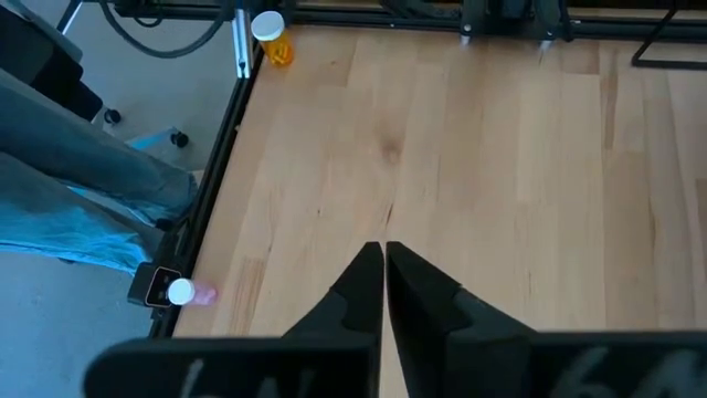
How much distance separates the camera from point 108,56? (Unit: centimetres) Approximately 179.5 cm.
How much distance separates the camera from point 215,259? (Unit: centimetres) Approximately 45.8 cm.
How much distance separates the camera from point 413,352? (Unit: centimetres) Approximately 8.3 cm.
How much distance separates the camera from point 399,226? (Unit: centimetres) Approximately 43.4 cm.
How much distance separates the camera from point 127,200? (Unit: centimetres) Approximately 111.7 cm.
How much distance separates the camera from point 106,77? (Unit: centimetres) Approximately 174.9 cm.
